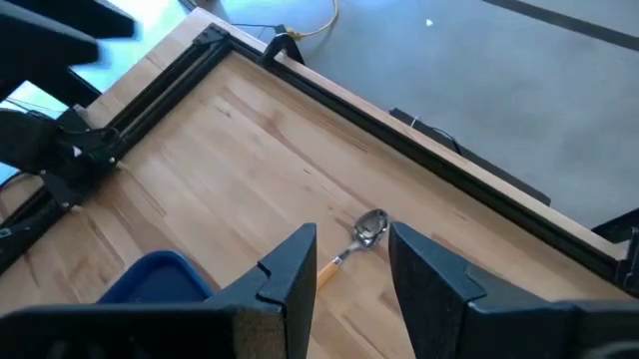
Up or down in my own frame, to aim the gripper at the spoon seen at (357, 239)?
down
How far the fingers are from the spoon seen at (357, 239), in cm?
35.0
